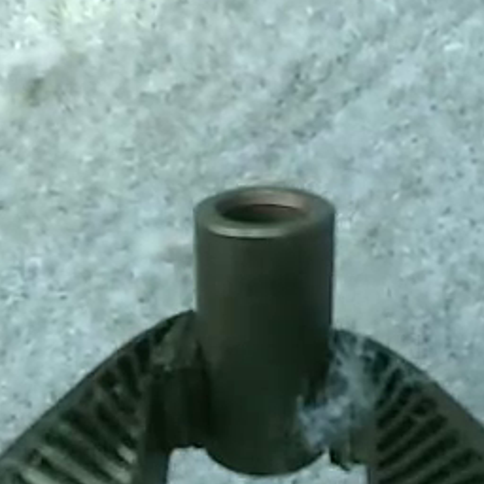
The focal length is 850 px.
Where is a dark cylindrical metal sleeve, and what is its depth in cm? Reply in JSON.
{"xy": [263, 239], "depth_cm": 10.3}
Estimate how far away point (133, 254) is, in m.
0.17
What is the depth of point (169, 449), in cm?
10.7
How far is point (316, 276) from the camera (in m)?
0.11
